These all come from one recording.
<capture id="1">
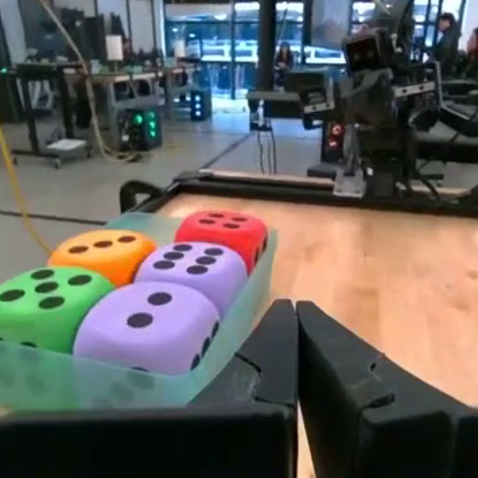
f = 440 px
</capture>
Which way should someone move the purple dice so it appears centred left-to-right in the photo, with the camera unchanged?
right
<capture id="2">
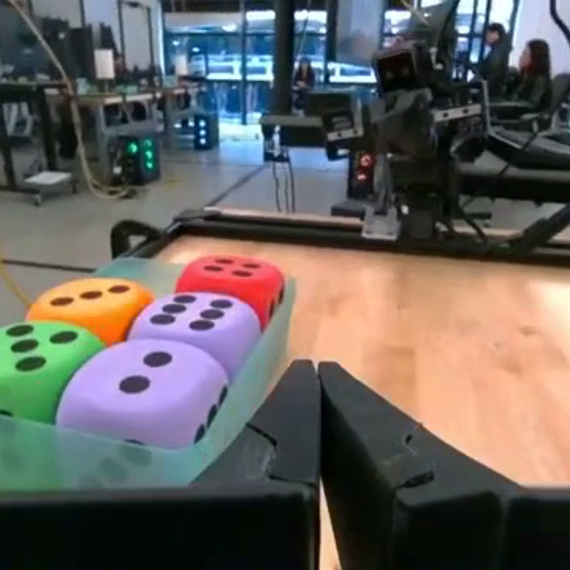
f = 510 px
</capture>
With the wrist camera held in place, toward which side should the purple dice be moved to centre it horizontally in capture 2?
right
